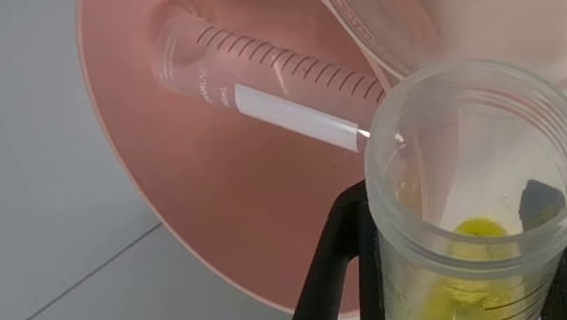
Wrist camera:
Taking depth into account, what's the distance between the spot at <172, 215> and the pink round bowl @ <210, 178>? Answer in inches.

0.9 in

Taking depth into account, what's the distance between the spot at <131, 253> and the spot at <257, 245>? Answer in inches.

7.3 in

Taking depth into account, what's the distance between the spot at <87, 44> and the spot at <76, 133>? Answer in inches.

4.6 in

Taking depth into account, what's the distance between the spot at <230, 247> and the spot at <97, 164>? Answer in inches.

5.4 in

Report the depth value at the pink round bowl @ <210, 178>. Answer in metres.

0.296 m

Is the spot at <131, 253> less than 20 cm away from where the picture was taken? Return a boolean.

false

